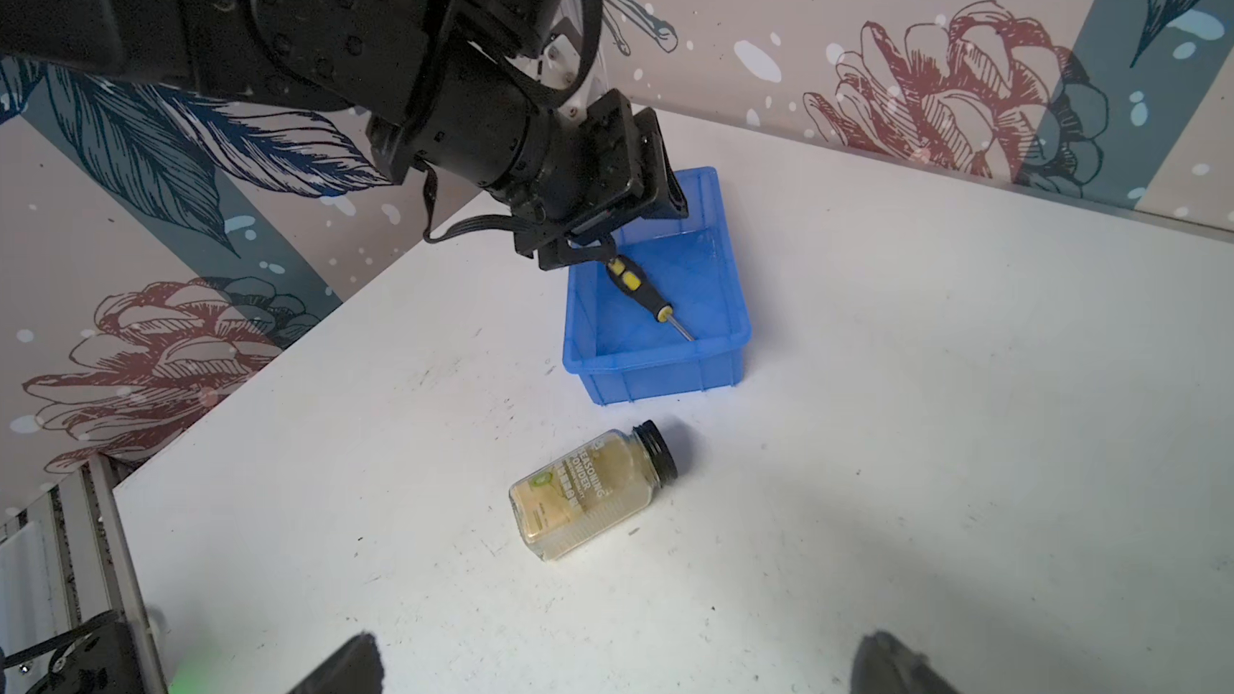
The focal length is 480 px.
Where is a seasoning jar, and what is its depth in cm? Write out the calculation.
Pixel: (583, 493)
Endpoints: (519, 529), (666, 446)
Apparent size = sqrt((666 - 519)^2 + (529 - 446)^2) = 169 px
Actual size ≈ 10.4 cm
Depth = focal length * actual size / apparent size = 480 * 10.4 / 169 = 29.5 cm
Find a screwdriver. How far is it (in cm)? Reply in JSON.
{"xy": [626, 274], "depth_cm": 42.1}
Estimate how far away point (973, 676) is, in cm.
24.6
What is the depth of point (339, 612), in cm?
34.2
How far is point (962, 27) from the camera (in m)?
0.412
